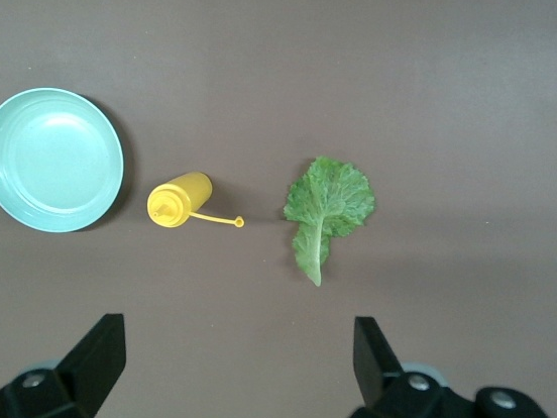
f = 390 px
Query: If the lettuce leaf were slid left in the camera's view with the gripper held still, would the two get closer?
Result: yes
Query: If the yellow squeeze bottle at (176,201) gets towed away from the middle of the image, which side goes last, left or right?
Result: right
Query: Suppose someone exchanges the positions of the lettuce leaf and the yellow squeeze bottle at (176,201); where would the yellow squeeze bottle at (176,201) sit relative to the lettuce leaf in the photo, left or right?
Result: right
